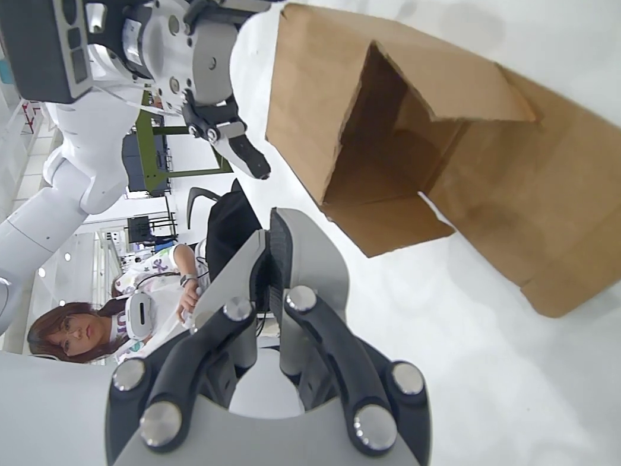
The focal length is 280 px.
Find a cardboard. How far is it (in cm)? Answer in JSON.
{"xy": [385, 116], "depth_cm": 18.5}
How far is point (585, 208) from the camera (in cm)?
11.0
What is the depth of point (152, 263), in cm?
105.7
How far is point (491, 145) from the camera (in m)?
0.142
